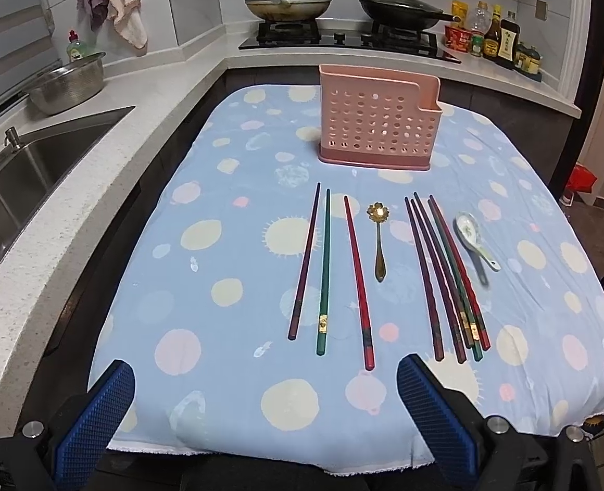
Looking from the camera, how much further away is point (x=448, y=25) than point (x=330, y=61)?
29 cm.
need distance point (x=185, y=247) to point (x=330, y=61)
I get 77 cm.
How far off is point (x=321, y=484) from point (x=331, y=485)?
About 1 cm apart.
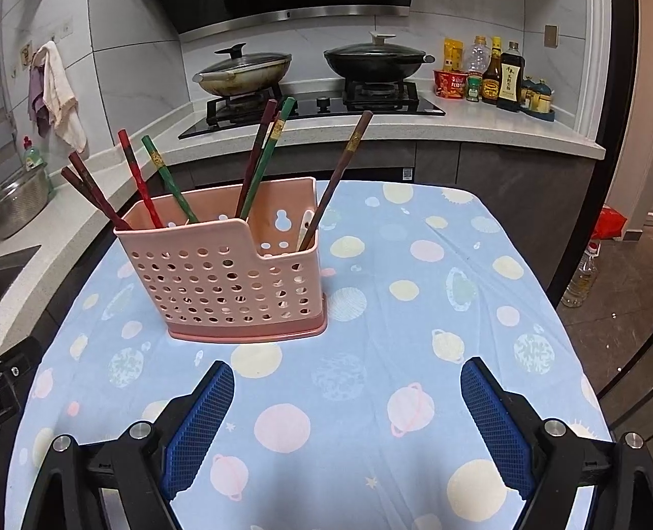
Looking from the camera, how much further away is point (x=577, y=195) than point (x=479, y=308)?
45 cm.
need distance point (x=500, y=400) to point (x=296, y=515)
I get 20 cm.
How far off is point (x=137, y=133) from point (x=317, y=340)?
About 91 cm apart.
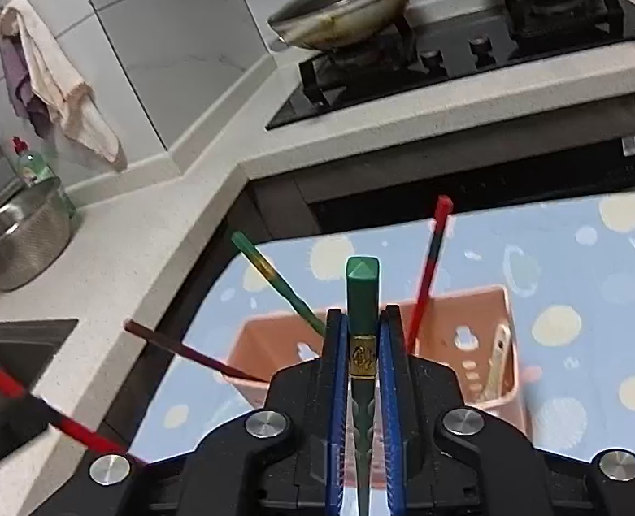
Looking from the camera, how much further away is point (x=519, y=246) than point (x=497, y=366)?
19 cm.
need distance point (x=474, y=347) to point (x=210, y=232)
I get 54 cm.
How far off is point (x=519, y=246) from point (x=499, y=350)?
About 23 cm apart.
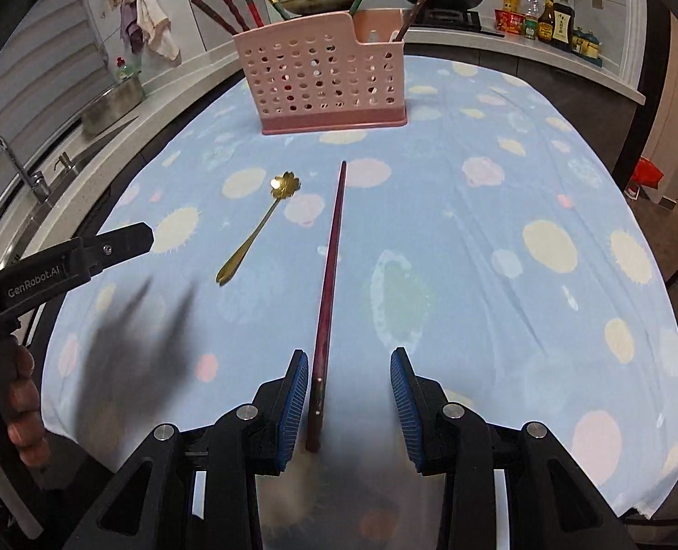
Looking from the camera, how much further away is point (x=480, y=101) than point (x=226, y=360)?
16 cm.
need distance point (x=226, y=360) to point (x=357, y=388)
I get 8 cm.
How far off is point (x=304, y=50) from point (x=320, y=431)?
About 34 cm apart.
